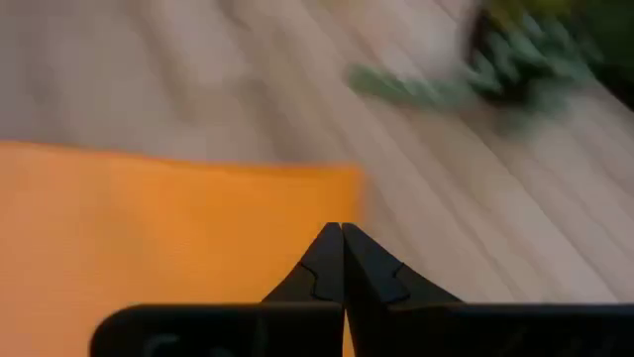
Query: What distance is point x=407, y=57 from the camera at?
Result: about 262 millimetres
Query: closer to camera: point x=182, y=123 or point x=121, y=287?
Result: point x=121, y=287
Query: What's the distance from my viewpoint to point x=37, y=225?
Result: about 182 millimetres
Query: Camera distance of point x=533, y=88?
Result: about 210 millimetres
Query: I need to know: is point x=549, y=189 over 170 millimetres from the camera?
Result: yes
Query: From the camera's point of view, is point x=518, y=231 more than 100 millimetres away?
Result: yes
